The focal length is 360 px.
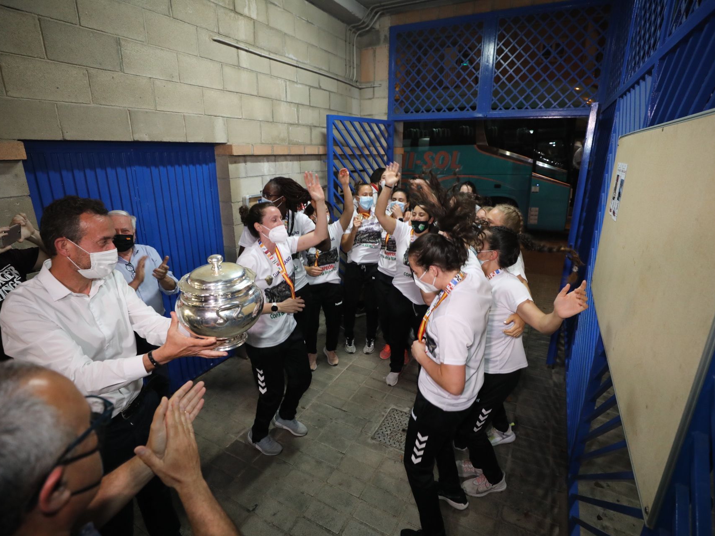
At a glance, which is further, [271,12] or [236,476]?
[271,12]

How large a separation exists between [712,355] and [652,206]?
77cm

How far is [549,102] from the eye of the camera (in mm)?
6073

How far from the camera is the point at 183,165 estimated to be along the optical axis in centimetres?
352

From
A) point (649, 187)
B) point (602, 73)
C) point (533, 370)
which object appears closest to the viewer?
point (649, 187)

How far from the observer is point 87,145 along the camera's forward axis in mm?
2763

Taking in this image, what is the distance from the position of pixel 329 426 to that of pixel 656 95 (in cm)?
316

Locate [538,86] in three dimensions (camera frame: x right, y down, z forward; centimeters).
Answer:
(267, -269, 540)

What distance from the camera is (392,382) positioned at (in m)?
3.72

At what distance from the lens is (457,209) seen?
94.3 inches

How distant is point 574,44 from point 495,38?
3.67ft

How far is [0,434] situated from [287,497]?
2184 millimetres

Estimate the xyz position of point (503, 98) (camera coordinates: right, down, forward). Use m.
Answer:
(2.21, -2.58, 5.53)

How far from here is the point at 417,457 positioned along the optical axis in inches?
76.8

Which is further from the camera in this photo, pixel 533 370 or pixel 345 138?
pixel 345 138

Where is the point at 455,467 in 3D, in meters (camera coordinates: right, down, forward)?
(0.61, 1.25, 2.27)

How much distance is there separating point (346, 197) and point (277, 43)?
7.32ft

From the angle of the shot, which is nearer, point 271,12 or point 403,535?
point 403,535

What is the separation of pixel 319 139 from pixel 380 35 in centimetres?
220

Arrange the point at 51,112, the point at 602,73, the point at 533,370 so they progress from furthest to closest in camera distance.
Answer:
the point at 602,73 → the point at 533,370 → the point at 51,112

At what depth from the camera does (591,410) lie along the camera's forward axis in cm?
244

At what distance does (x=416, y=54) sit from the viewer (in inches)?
236

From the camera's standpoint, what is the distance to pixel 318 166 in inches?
213
